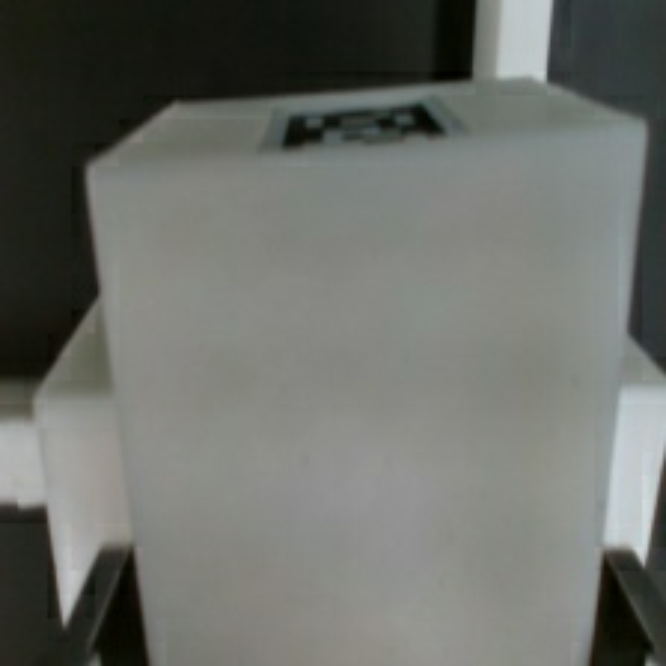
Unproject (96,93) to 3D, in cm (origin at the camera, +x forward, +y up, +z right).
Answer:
(20.7, 5.8, -10.6)

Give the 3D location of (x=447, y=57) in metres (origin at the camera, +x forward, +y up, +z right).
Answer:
(0.213, 0.069, 0.050)

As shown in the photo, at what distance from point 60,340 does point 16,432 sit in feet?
0.114

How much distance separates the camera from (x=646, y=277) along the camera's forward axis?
0.235m

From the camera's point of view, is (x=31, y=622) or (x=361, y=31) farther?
(x=31, y=622)

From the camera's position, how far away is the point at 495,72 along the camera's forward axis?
190 millimetres

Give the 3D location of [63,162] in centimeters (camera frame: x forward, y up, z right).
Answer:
(21.1, 4.2, -12.3)

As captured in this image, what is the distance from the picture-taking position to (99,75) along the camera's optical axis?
0.677 ft

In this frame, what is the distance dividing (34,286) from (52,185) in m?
0.029

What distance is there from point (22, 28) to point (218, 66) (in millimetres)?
84

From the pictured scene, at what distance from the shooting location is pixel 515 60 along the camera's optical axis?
186 millimetres

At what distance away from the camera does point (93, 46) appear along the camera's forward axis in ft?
0.670

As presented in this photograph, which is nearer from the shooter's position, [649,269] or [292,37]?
[292,37]

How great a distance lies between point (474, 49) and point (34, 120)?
0.196m

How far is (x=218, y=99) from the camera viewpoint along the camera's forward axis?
210mm

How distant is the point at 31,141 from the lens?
209mm

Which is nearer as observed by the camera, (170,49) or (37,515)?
(170,49)

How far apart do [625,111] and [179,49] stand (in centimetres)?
20.5

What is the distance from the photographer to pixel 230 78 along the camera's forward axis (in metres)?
0.209

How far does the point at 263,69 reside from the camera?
20.9cm

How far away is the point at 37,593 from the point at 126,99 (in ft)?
0.488
